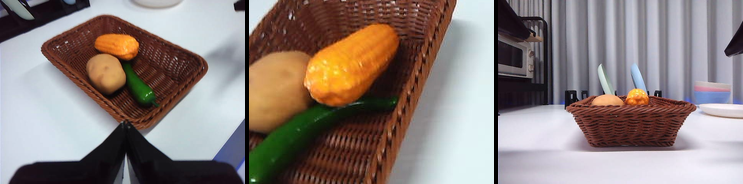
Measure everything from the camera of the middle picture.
1. I'd like to know the width of the bumpy orange-yellow corn at (352, 64). Answer in a sentence.
Width-wise, the bumpy orange-yellow corn at (352, 64) comes in at 48 millimetres.
2. distance from the dark green cucumber at (288, 144) to the tan potato at (269, 89)? Answer in a sentence.
As the crow flies, the dark green cucumber at (288, 144) to the tan potato at (269, 89) is 49 millimetres.
3. Let me know the depth of the dark green cucumber at (288, 144). Answer in a sentence.
Looking through the camera, the dark green cucumber at (288, 144) is about 292 millimetres away.
